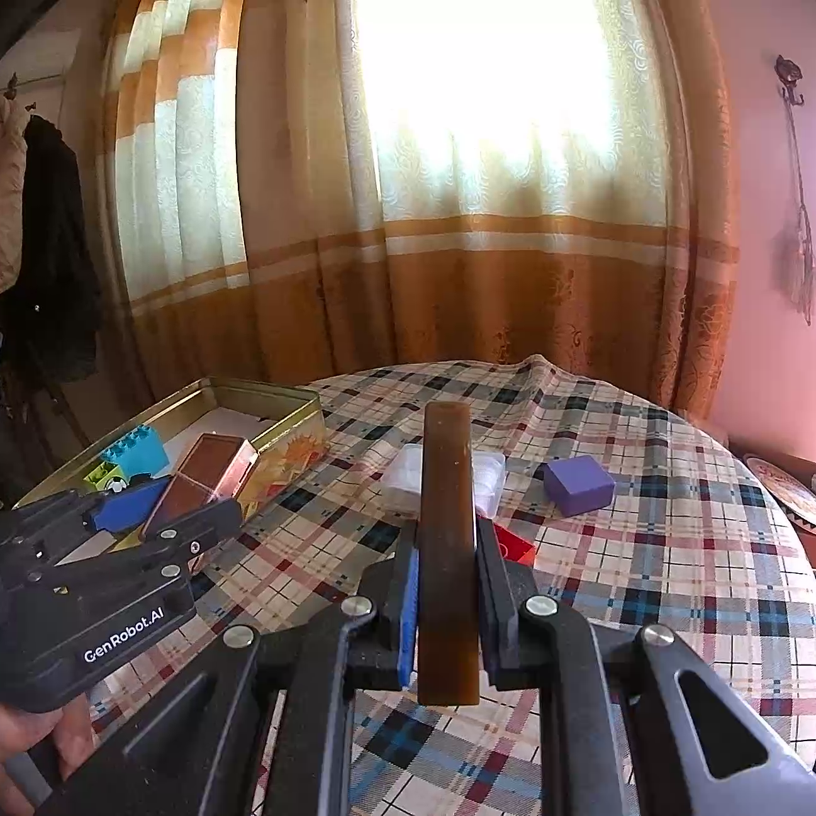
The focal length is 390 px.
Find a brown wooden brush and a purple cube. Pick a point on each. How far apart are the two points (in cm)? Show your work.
Brown wooden brush: pixel (447, 584), depth: about 10.0 cm
Purple cube: pixel (576, 485), depth: about 24.1 cm
Offset in the image plane: about 8.7 cm
Depth offset = 24.1 - 10.0 = 14.1 cm
Distance = sqrt(offset in the image plane^2 + depth offset^2) = sqrt(8.7^2 + 14.1^2) = 16.6 cm
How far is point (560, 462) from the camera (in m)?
0.265
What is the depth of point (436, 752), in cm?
12.0
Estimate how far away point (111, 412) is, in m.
1.319
